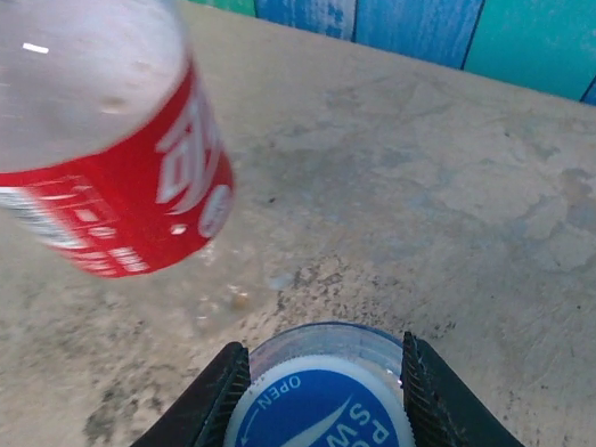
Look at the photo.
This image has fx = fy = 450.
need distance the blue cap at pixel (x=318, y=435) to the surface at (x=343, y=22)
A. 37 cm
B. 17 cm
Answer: A.
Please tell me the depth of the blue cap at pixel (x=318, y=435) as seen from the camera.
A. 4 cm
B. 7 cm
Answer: B.
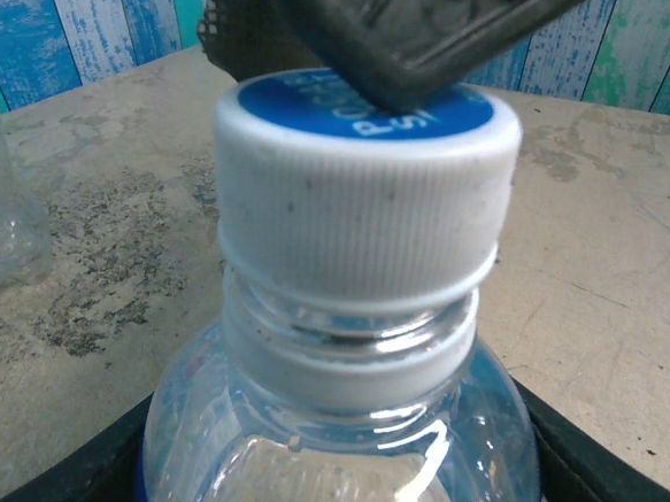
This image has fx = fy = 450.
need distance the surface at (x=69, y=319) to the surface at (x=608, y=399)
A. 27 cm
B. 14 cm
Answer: A.
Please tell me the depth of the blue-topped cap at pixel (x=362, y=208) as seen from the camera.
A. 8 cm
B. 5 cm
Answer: B.
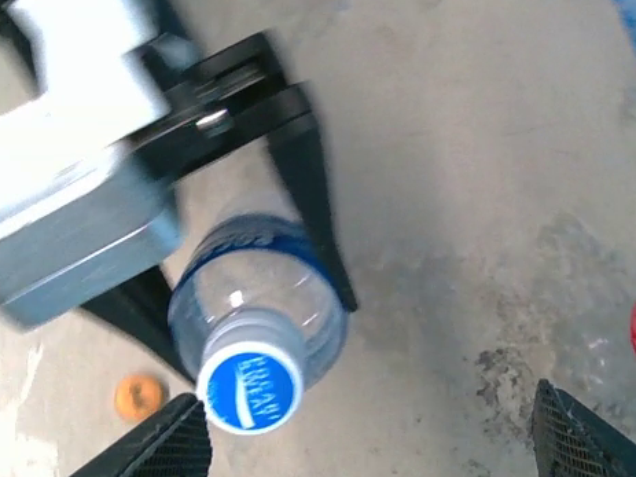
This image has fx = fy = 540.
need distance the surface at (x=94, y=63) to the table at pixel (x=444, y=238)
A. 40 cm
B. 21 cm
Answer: A.
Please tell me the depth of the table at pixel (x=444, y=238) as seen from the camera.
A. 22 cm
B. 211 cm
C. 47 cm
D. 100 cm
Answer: C.
